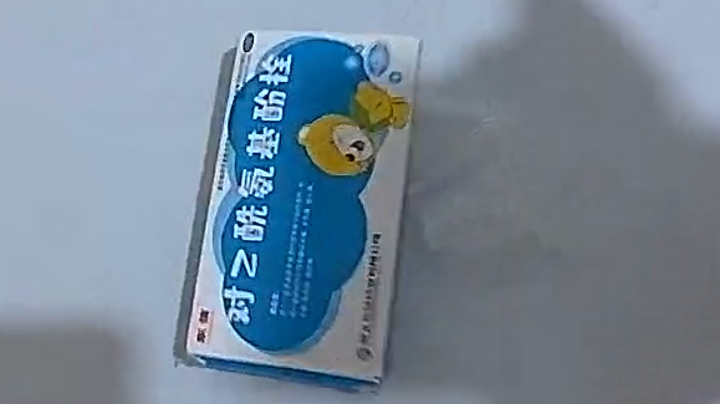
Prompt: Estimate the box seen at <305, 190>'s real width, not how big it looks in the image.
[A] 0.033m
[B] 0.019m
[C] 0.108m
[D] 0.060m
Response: D

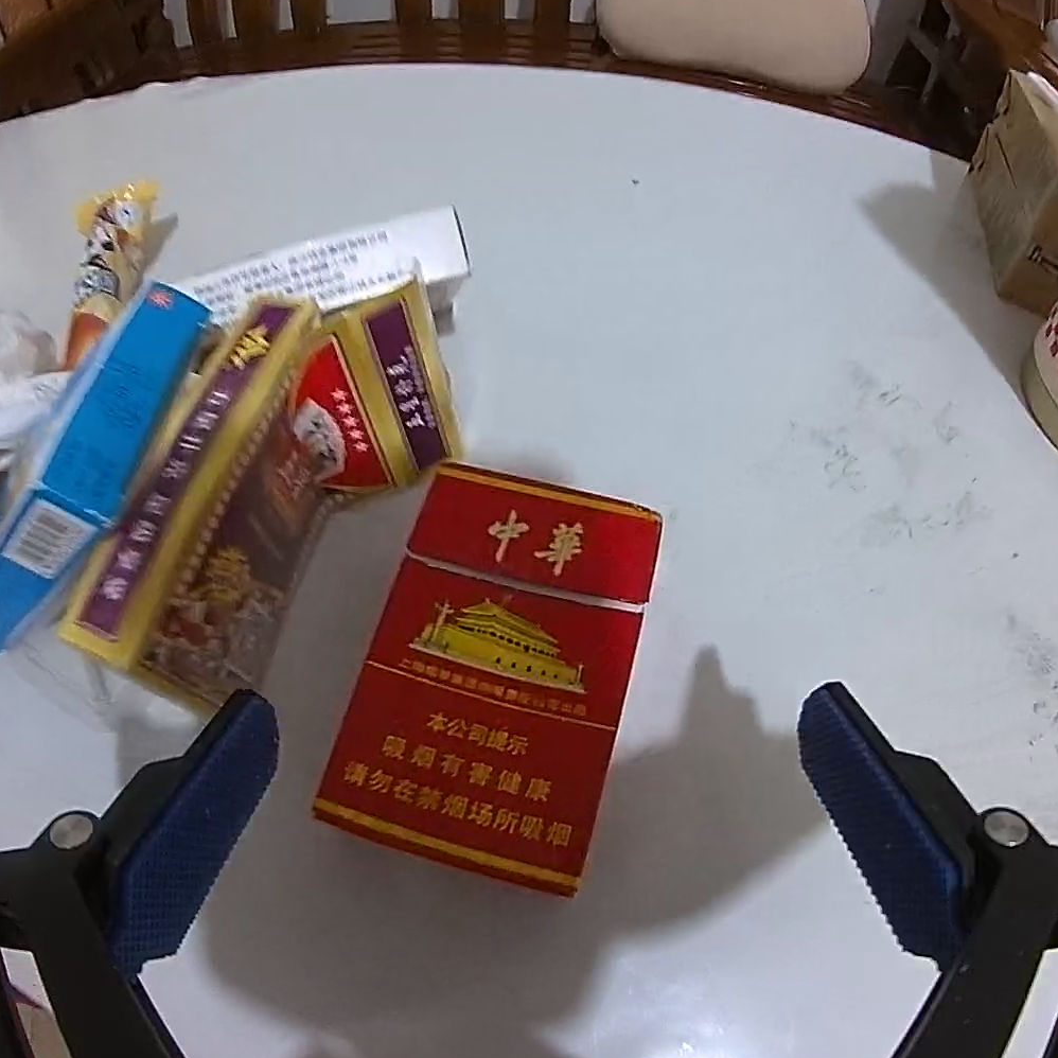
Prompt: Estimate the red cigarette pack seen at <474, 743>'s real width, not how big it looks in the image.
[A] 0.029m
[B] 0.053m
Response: B

